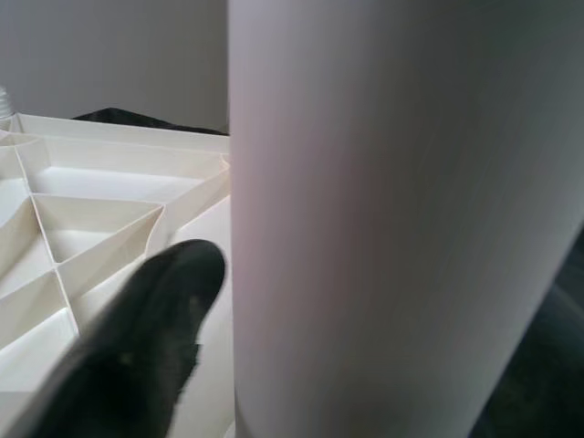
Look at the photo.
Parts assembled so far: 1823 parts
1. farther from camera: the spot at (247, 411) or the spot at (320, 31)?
the spot at (247, 411)
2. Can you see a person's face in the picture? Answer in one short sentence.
No, there is no face in view.
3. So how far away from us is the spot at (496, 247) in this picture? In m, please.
0.051 m
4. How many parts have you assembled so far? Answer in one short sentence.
I have assembled 1823 parts so far.
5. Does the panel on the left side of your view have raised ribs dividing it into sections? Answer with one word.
Yes
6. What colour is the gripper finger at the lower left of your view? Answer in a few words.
It is black.
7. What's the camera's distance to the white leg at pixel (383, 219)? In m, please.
0.049 m
